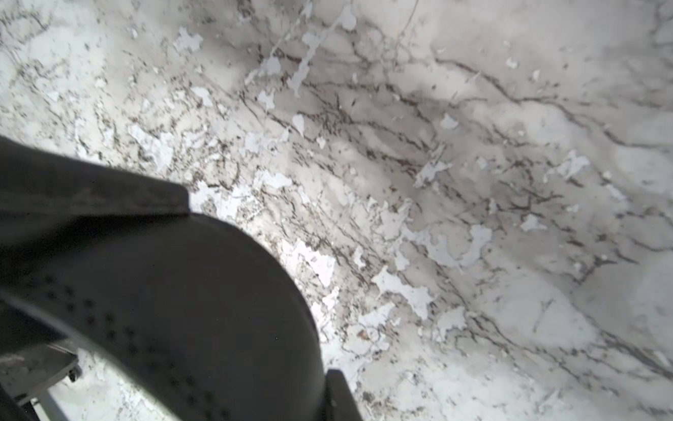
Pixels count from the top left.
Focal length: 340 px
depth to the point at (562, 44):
0.15m
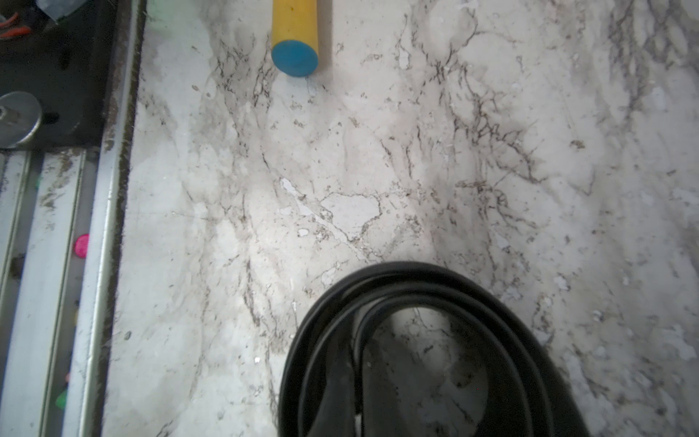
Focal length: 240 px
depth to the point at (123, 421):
0.11m
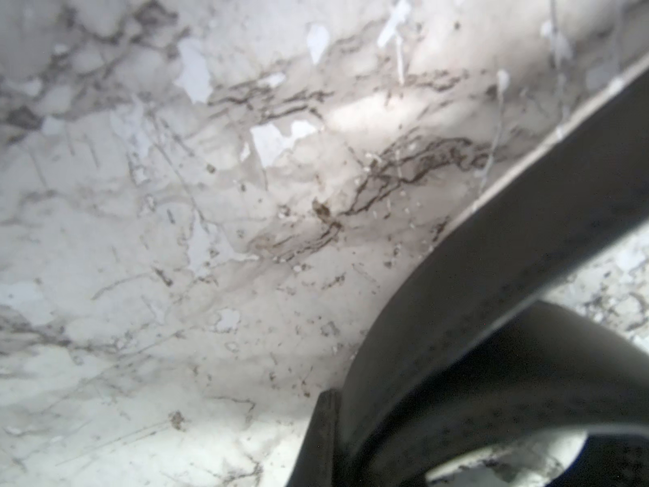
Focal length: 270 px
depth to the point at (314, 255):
0.08m
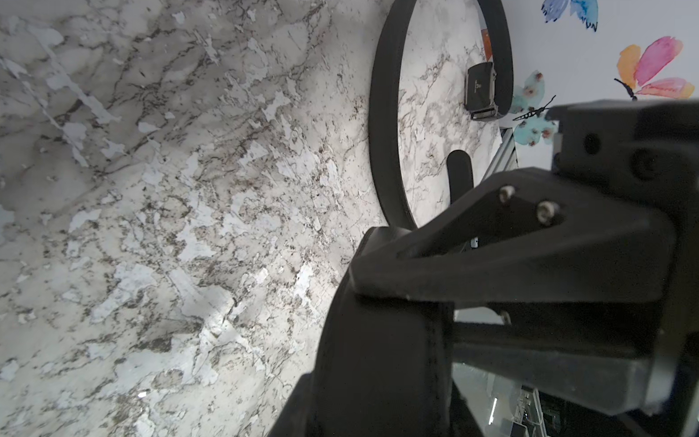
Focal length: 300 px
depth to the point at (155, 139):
0.17m
